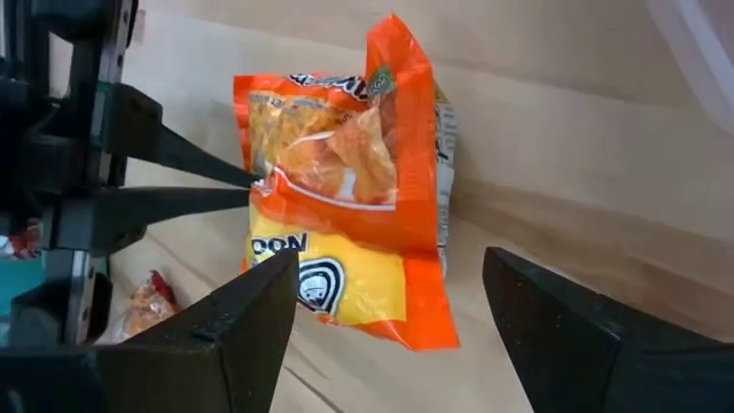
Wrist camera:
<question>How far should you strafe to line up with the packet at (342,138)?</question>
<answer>0.7 inches left.</answer>
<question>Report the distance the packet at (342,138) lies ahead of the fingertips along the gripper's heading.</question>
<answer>1.2 inches.</answer>
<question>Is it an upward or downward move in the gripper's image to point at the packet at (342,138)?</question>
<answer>Up.</answer>
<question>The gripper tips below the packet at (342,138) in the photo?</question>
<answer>Yes.</answer>
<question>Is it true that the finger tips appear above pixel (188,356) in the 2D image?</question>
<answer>Yes.</answer>
